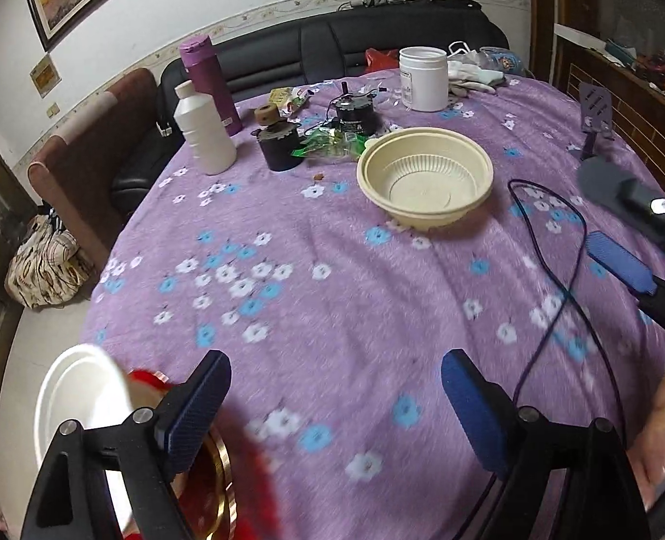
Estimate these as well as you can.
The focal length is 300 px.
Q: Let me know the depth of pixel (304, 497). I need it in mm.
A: 171 millimetres.
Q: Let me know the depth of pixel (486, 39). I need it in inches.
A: 39.6 inches.
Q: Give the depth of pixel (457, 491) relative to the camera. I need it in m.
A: 0.155 metres.
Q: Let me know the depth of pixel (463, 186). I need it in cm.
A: 31.2 centimetres.
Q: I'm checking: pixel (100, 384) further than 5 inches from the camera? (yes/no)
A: Yes.
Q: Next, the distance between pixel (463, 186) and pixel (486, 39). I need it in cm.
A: 139.5 centimetres.
